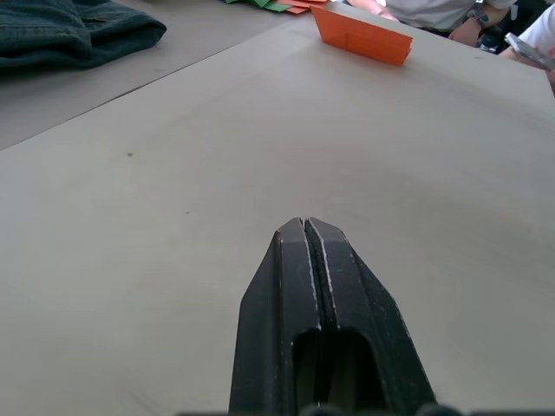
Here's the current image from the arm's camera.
Say the depth of the orange wedge @ (360, 37).
=> 0.450 m
What's the spatial distance between pixel (192, 70) and the orange wedge @ (360, 37)?
=> 0.237 m
What's the z-distance of pixel (335, 187) from the camera?
=> 0.243 m
From the camera's point of view, is pixel (77, 54) or pixel (196, 67) farther away?
=> Pixel (196, 67)
Work out how far pixel (192, 70) is from the camera's viewpoint.
=> 0.352 m
What's the z-distance of pixel (265, 77) from the camera?
=> 0.367 m
